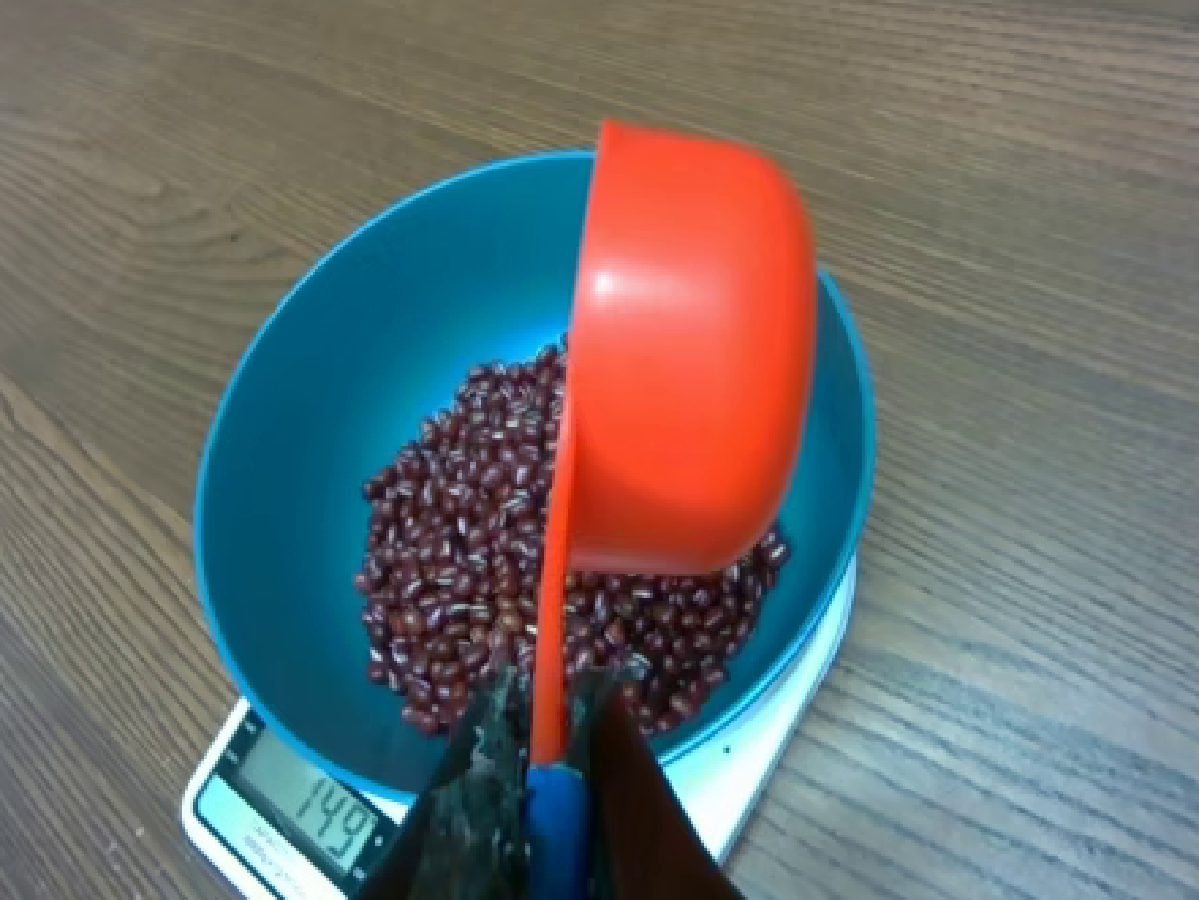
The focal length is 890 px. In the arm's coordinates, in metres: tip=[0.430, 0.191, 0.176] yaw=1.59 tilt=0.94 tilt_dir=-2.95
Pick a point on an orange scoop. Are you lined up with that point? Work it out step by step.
Orange scoop: at (691, 333)
Where the gripper would land if lowered vertically: (723, 824)
Gap right in the image ≈ 0.018 m (as if seen from straight overhead; perspective puts the point's pixel left of the landing spot)
Gap up in the image ≈ 0.035 m
Image right, in the arm's axes = (cos(yaw), sin(yaw)) = (cos(1.59), sin(1.59)) = (-0.019, 1.000)
Image up, in the arm's axes = (-sin(yaw), cos(yaw)) = (-1.000, -0.019)
Move = gap right × image right + gap up × image up = 0.018 × (-0.019, 1.000) + 0.035 × (-1.000, -0.019) = (-0.035, 0.017) m
Goal = tip + move = (0.430, 0.191) + (-0.035, 0.017) = (0.395, 0.208) m
Length of the move = √((-0.035)² + 0.017²) = 0.039 m
Lined up (within 0.02 m)? 0.039 ≥ 0.02, so no
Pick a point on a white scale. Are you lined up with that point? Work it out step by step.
White scale: at (286, 827)
Where the gripper would land if lowered vertically: (723, 824)
Gap right in the image ≈ -0.131 m
Gap up in the image ≈ 0.000 m
Image right, in the arm's axes = (cos(yaw), sin(yaw)) = (cos(1.59), sin(1.59)) = (-0.019, 1.000)
Image up, in the arm's axes = (-sin(yaw), cos(yaw)) = (-1.000, -0.019)
Move = gap right × image right + gap up × image up = -0.131 × (-0.019, 1.000) + 0.000 × (-1.000, -0.019) = (0.002, -0.131) m
Goal = tip + move = (0.430, 0.191) + (0.002, -0.131) = (0.432, 0.060) m
Length of the move = √(0.002² + (-0.131)²) = 0.131 m
Lined up (within 0.02 m)? 0.131 ≥ 0.02, so no
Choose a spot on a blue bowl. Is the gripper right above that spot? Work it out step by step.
Blue bowl: at (436, 292)
Where the gripper would land if lowered vertically: (723, 824)
Gap right in the image ≈ -0.069 m
Gap up in the image ≈ 0.144 m
Image right, in the arm's axes = (cos(yaw), sin(yaw)) = (cos(1.59), sin(1.59)) = (-0.019, 1.000)
Image up, in the arm's axes = (-sin(yaw), cos(yaw)) = (-1.000, -0.019)
Move = gap right × image right + gap up × image up = -0.069 × (-0.019, 1.000) + 0.144 × (-1.000, -0.019) = (-0.143, -0.072) m
Goal = tip + move = (0.430, 0.191) + (-0.143, -0.072) = (0.287, 0.119) m
Length of the move = √((-0.143)² + (-0.072)²) = 0.160 m
Lined up (within 0.02 m)? 0.160 ≥ 0.02, so no
